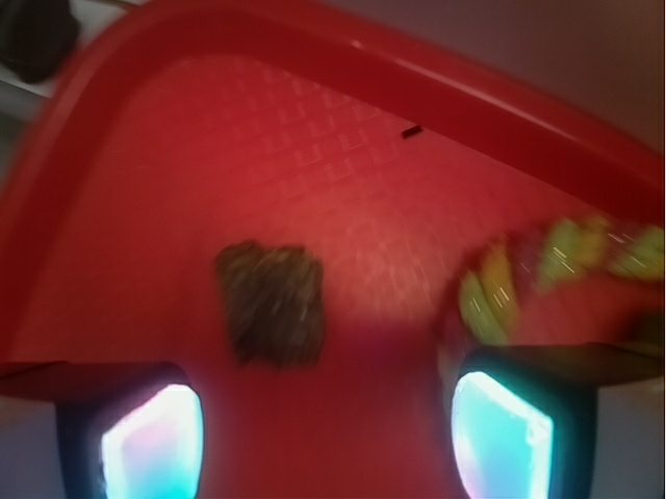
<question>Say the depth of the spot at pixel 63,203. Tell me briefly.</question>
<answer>Close to 4.7 inches.</answer>
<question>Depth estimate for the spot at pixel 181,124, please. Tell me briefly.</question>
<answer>Roughly 4.9 inches from the viewpoint.</answer>
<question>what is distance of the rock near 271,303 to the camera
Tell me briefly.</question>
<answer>The camera is 4.6 inches from the rock near 271,303.</answer>
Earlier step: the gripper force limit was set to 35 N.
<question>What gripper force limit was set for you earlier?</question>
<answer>The gripper force limit was set to 35 N.</answer>
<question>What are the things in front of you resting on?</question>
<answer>A red, textured plastic tray</answer>
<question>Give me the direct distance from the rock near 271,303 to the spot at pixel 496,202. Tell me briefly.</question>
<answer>The distance is about 3.4 inches.</answer>
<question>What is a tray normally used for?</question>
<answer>A tray is normally used for holding or carrying things.</answer>
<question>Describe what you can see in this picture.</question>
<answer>A blurry view shows a small, rough brown lump and a curved, multicoloured twisted object on a red tray, with two glowing gripper fingertips at the bottom.</answer>
